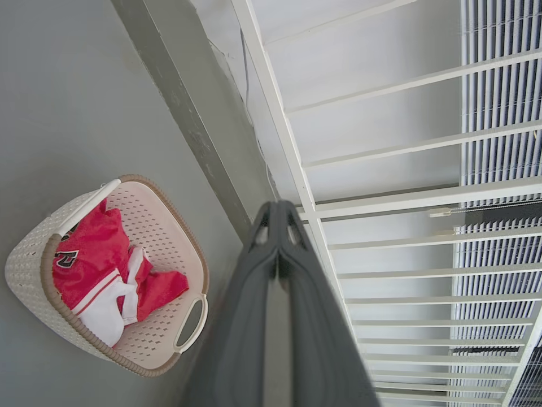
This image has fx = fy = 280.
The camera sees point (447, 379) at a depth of 1485 mm.
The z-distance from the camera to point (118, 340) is 451 mm.
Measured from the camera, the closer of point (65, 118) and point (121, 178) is point (121, 178).
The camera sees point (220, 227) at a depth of 876 mm.
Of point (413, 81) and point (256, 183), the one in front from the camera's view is point (413, 81).
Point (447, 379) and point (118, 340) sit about 1754 mm from each other.
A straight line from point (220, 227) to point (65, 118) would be 514 mm long.
